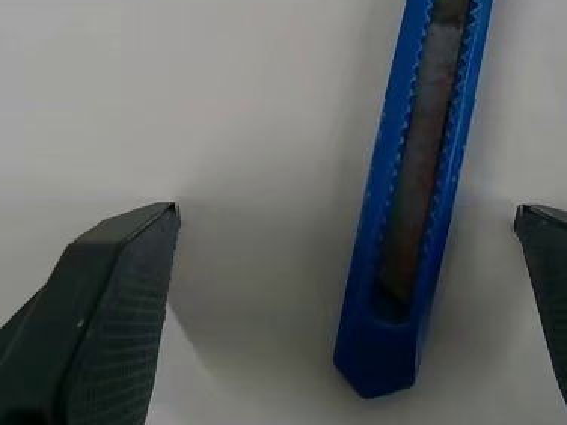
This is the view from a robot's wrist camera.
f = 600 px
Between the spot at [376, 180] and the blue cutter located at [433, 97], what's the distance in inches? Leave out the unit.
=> 0.7
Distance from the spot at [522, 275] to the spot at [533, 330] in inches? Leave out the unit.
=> 0.4
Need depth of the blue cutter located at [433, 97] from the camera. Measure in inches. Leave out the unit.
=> 3.8
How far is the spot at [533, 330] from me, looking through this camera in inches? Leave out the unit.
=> 3.9
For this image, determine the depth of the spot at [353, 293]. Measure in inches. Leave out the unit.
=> 3.8
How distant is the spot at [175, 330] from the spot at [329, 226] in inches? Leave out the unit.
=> 1.3
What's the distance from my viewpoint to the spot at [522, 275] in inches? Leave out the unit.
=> 3.9
